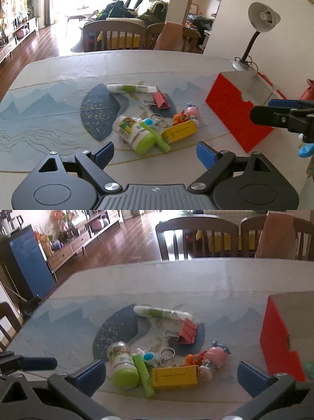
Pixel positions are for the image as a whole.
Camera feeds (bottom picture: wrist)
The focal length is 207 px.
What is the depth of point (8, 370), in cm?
17.6
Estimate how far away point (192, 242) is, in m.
2.19
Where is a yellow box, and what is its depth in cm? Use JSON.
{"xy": [176, 375], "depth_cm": 30.0}
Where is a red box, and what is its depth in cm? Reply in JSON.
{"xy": [279, 346], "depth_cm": 26.0}
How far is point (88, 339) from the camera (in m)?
0.44
